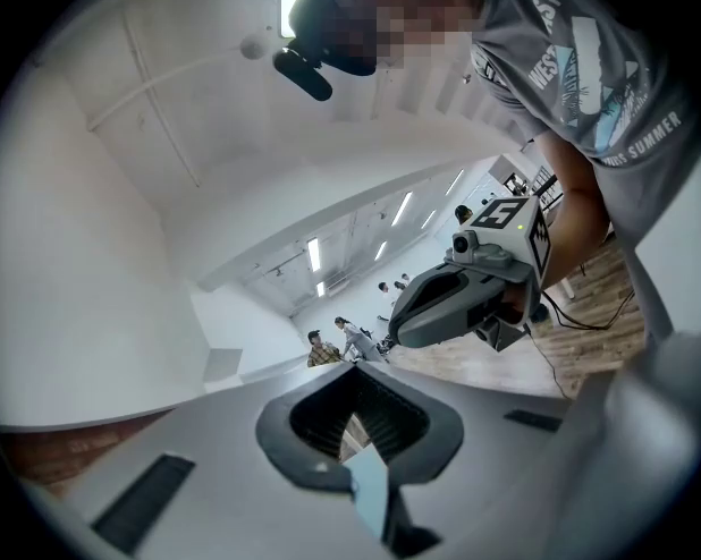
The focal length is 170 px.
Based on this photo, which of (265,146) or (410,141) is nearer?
(265,146)

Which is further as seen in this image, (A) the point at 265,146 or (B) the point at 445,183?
(B) the point at 445,183

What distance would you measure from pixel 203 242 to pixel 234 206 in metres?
0.394

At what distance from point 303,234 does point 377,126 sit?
2103 mm

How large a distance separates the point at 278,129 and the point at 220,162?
745mm

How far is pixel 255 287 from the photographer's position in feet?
10.913

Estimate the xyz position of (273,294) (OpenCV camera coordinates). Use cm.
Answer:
(-186.1, 34.2, 396.4)

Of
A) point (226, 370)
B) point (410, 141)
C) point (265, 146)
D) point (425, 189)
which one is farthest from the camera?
point (425, 189)

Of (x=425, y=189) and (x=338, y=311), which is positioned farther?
(x=338, y=311)

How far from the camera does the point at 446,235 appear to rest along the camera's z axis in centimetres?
591.1

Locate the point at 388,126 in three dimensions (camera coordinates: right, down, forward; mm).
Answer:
(562, -2340, 2053)

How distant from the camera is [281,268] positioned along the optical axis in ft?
10.912

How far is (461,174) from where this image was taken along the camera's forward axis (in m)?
4.601

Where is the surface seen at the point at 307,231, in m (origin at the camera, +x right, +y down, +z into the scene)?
(-0.373, -0.423, 1.450)

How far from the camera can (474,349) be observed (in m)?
1.954

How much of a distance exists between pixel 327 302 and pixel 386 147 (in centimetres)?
483.0

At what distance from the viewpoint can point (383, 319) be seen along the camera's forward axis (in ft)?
18.484

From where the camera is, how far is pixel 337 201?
139.6 centimetres

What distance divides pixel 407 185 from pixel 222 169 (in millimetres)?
2067

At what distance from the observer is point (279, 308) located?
4.740 m

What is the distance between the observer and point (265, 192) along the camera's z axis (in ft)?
4.434

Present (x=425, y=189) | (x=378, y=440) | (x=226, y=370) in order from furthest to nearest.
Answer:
(x=425, y=189), (x=226, y=370), (x=378, y=440)

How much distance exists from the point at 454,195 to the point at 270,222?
666.7 cm
